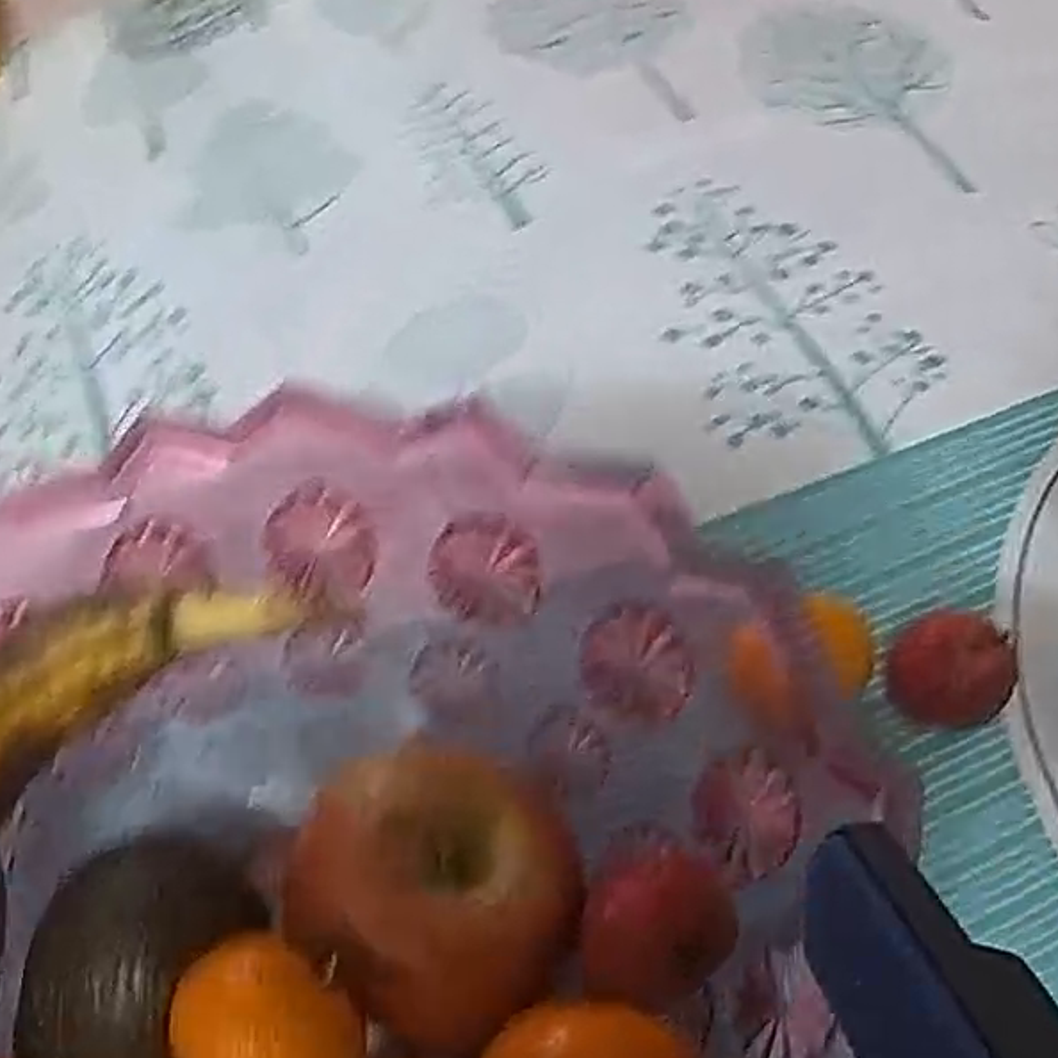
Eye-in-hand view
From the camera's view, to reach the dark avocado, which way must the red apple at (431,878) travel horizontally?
Left
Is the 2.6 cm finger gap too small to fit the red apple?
Yes
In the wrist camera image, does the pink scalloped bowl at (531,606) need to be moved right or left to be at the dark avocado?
Left
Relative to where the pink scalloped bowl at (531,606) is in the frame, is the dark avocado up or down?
Down
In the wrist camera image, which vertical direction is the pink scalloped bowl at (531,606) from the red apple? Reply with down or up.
Up
